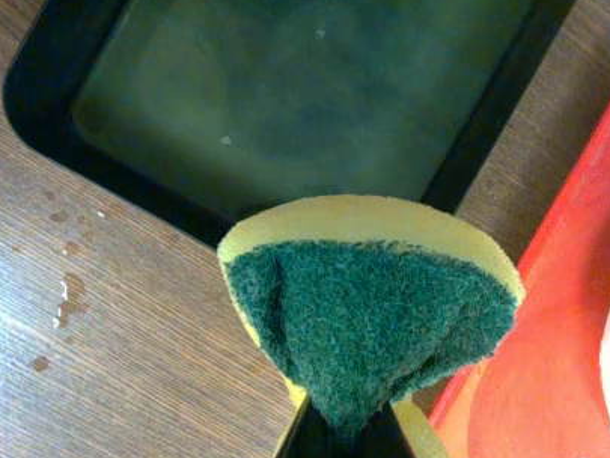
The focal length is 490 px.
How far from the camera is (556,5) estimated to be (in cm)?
24.1

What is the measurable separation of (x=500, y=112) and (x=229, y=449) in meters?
0.223

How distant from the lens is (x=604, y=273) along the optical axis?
0.247 meters

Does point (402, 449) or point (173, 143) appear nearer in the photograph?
point (402, 449)

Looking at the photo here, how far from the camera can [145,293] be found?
25.3 cm

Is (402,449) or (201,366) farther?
(201,366)

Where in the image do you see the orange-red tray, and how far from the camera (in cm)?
(568,253), 24.6 cm

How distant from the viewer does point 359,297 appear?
0.244ft

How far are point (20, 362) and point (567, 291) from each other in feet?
0.929

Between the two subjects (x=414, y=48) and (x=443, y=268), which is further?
(x=414, y=48)

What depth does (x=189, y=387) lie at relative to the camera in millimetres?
255

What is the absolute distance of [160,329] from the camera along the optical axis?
25.3 cm

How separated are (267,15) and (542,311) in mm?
208

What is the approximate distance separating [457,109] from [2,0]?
8.95 inches

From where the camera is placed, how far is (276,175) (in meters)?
0.249

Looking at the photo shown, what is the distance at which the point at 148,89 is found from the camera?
0.815ft

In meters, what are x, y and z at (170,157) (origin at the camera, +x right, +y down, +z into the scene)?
(-0.066, -0.035, 0.250)

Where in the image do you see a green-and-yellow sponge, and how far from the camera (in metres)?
(372, 306), 0.074 metres

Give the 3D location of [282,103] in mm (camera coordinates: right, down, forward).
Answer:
(-11, -63, 248)
